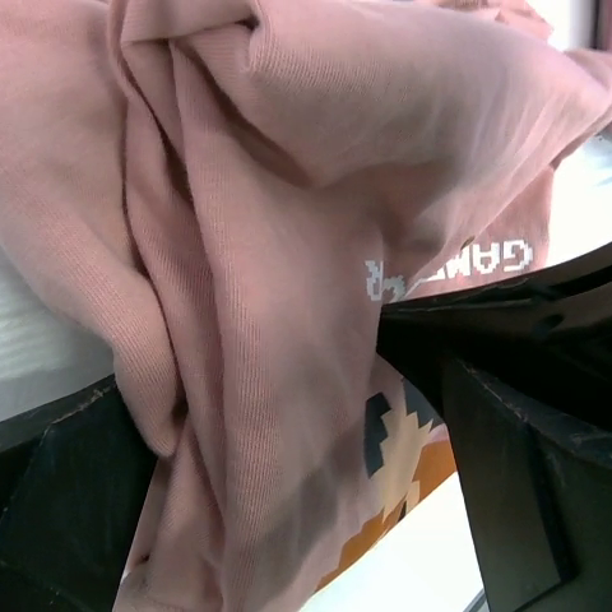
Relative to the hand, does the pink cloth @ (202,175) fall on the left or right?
Left
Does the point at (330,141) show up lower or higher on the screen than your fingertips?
Higher
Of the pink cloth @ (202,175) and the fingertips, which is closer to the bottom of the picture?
The fingertips
